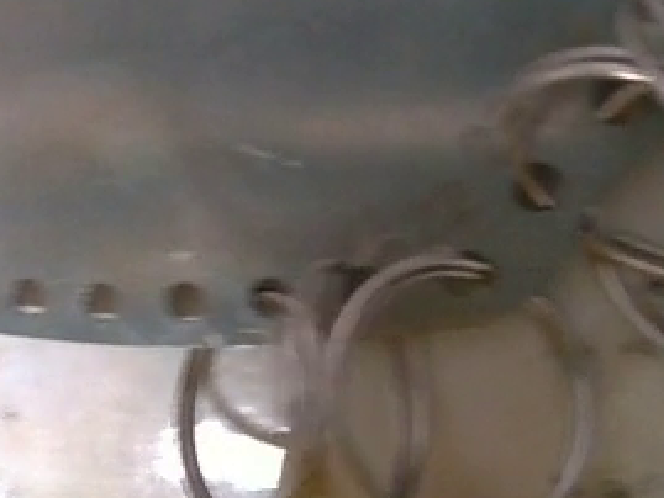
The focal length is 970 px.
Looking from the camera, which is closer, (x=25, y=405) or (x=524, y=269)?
(x=524, y=269)

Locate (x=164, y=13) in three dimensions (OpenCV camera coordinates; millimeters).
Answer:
(-17, -23, 95)

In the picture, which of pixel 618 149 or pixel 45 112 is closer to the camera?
pixel 618 149

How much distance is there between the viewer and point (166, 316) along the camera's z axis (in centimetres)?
10.1

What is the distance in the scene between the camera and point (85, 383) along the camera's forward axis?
0.353 feet

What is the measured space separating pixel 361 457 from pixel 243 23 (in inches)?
1.70

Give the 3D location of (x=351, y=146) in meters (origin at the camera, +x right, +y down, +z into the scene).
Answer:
(0.002, -0.010, 0.090)

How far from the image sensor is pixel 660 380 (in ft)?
0.273

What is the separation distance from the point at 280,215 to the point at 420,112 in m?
0.017

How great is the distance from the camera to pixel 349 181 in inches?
3.56

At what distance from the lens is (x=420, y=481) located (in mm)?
93

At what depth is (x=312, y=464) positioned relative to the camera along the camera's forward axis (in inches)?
3.86

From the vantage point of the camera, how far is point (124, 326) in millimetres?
104

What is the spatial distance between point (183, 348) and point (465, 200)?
3.4cm

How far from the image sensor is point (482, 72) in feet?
0.275

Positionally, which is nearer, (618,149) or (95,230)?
(618,149)

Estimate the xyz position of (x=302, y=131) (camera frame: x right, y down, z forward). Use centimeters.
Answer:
(-0.3, -1.1, 9.1)

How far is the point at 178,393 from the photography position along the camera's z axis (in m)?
0.103

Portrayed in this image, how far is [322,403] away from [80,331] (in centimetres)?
2.9
